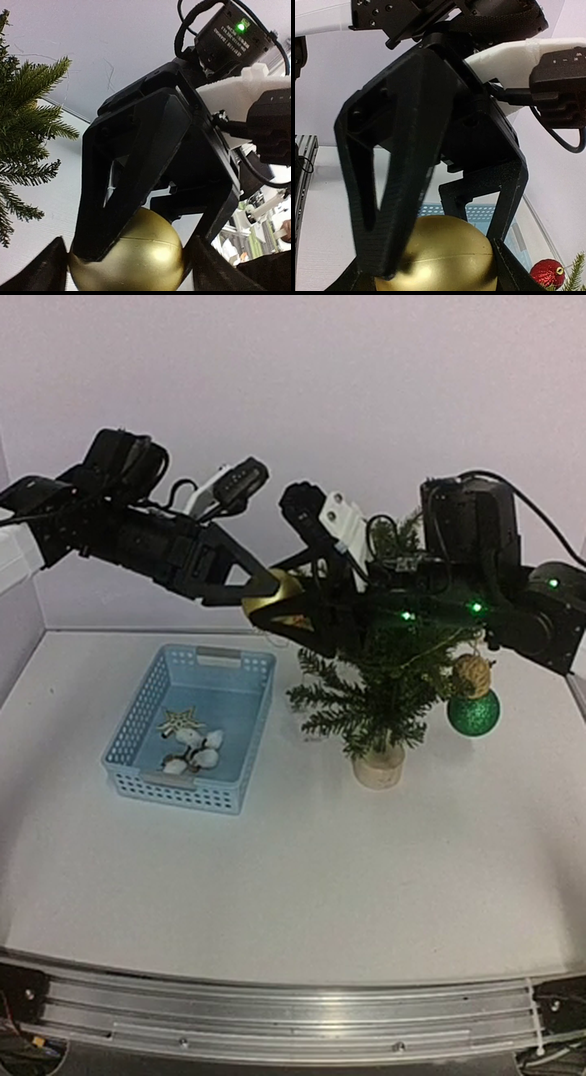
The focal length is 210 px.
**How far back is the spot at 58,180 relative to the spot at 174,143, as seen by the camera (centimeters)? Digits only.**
42.9

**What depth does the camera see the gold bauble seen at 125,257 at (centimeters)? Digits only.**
7.0

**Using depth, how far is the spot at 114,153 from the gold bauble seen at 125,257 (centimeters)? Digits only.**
6.0

